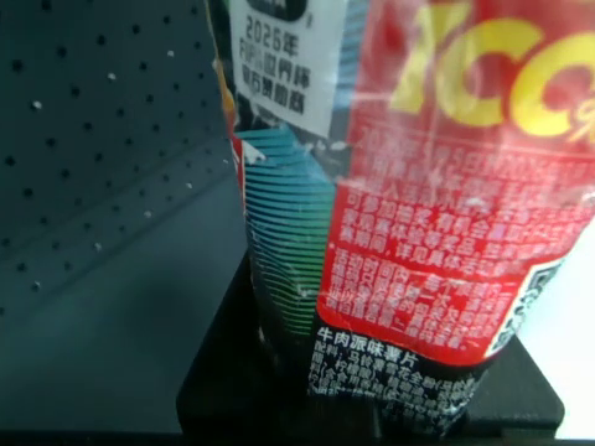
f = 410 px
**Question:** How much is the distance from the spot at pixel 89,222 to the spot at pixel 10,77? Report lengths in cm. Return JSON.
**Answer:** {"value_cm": 11.5}

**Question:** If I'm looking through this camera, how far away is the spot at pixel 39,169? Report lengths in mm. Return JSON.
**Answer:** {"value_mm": 254}

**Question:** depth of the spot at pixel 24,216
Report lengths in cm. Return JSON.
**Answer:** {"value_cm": 26.0}

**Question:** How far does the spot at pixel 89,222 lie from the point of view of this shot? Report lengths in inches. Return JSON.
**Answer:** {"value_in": 12.0}

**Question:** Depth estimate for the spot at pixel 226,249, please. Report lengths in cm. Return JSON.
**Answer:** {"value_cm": 35.0}

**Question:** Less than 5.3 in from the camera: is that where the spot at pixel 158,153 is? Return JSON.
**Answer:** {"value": false}

